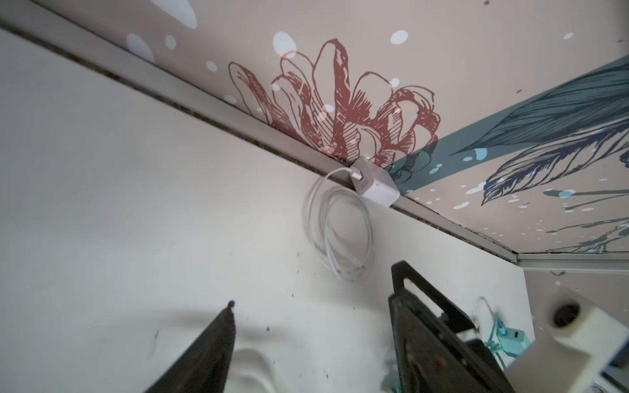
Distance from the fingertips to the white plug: 18.9 cm.
